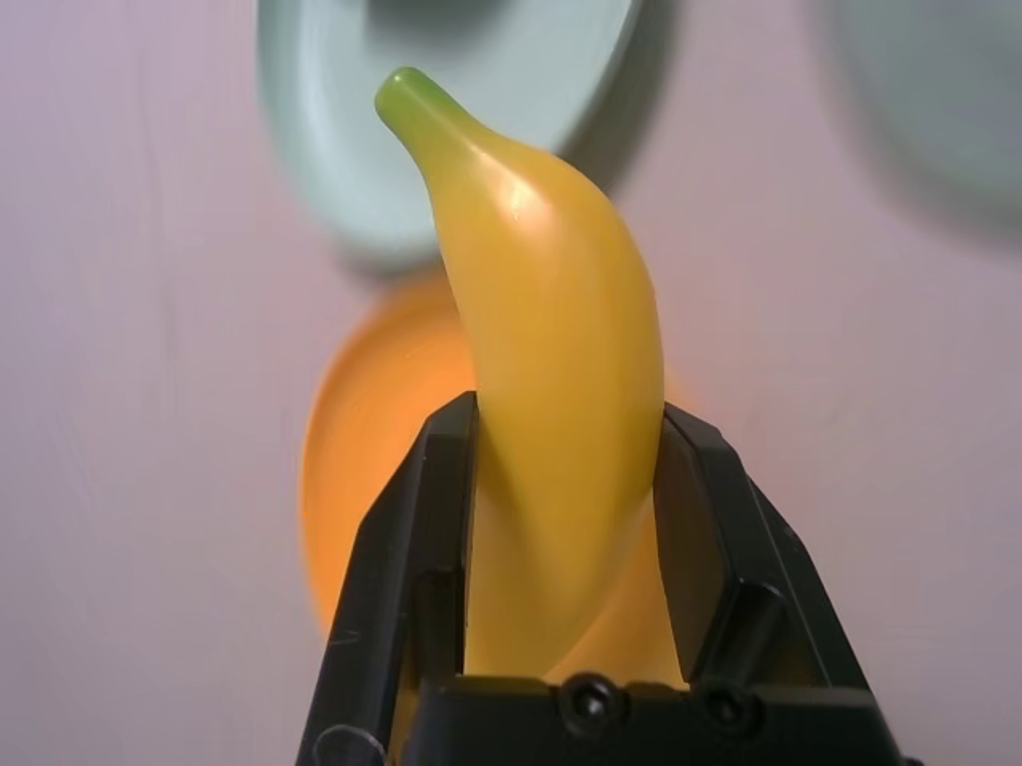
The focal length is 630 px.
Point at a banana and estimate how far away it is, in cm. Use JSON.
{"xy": [545, 267], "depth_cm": 10.1}
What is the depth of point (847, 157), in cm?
16.0
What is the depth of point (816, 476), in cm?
16.9
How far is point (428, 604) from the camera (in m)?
0.078
